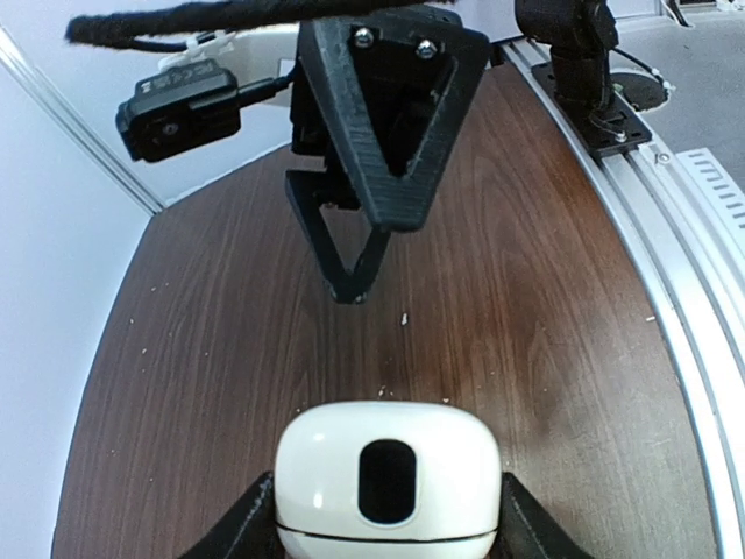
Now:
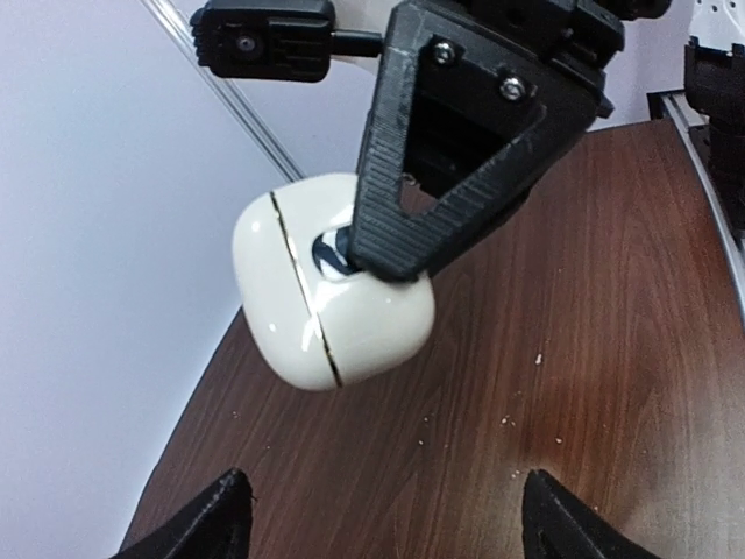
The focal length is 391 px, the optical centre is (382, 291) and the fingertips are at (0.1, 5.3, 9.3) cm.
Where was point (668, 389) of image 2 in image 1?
[554, 318]
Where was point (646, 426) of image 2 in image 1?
[539, 363]
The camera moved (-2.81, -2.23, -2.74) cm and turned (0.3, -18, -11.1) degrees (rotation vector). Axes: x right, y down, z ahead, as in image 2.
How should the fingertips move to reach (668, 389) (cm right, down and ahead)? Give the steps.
Same point in image 1: (554, 318)
Lens distortion: too large to triangulate
Depth: about 23.3 cm
Right of the camera: about 21.5 cm
Down from the camera: about 7.3 cm
From the fingertips = (right, down, depth) - fingertips = (21.5, 7.3, 23.3) - (0.1, 5.3, 9.3) = (21.4, 2.0, 14.0) cm
Between the fingers? no
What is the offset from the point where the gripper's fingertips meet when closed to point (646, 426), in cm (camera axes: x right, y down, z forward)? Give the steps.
Same point in image 1: (539, 363)
Lens distortion: too large to triangulate
Depth: about 22.7 cm
Right of the camera: about 19.1 cm
Down from the camera: about 9.8 cm
From the fingertips = (right, down, depth) - fingertips = (19.1, 9.8, 22.7) - (0.1, 5.3, 9.3) = (19.0, 4.5, 13.4) cm
Between the fingers? no
